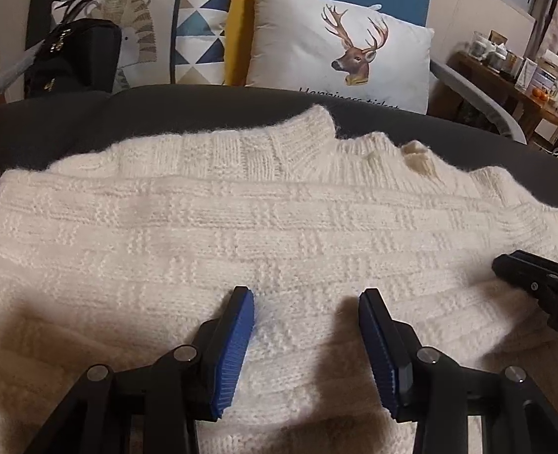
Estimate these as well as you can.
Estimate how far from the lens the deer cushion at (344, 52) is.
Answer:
0.628 m.
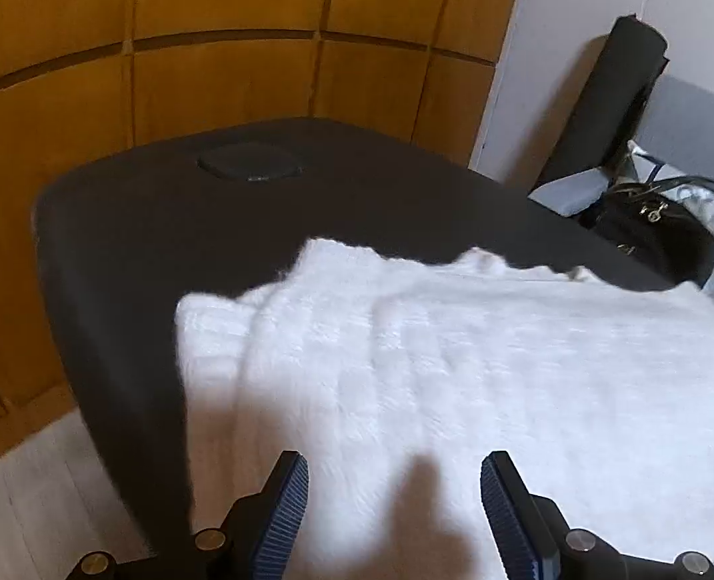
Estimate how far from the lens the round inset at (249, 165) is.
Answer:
0.461 m.
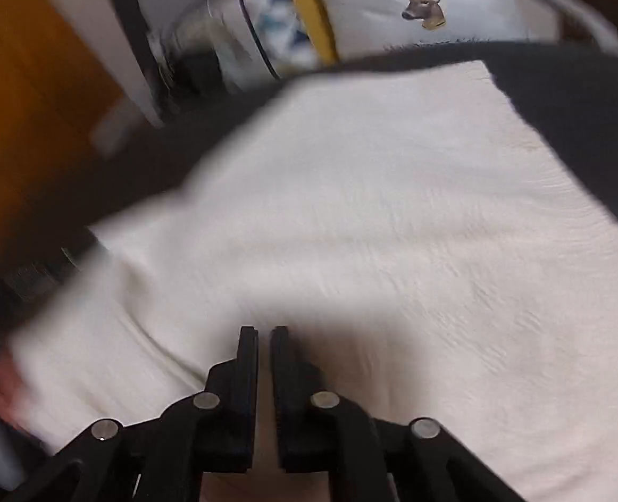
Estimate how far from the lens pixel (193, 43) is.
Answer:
0.783 m.
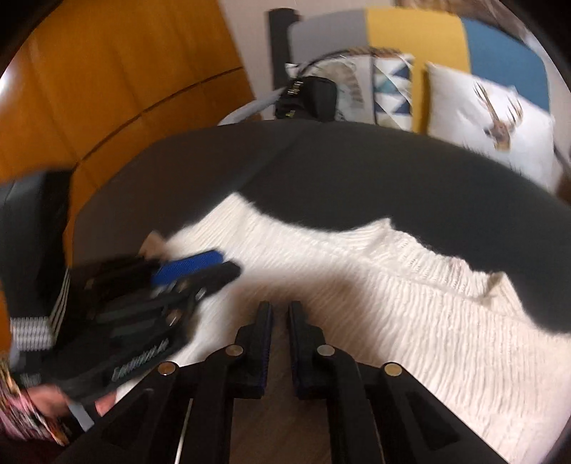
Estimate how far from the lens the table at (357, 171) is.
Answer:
0.241 m.
